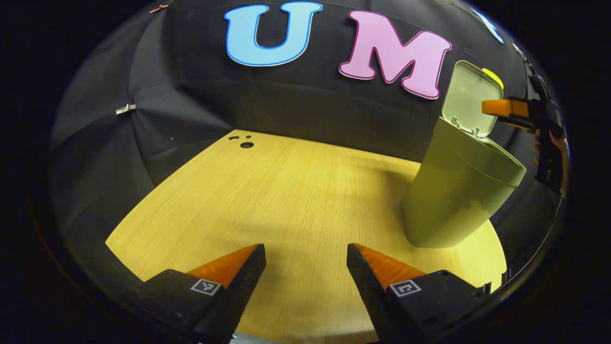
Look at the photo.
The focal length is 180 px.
The distance from the camera to point (260, 220) is 35.3 cm.
Between point (429, 271) and point (352, 165), the one that comes first in depth is point (429, 271).
Along the camera's viewing axis, point (263, 173) is 49.2 cm out.
The actual distance between point (431, 195) and point (318, 252) is close to 25.8 cm.
The 3D distance between point (429, 271) and point (352, 165) comes to 45.4 cm.
Point (428, 259) sits 28.0 cm from the camera.
The depth of point (431, 195) is 27.9 cm.
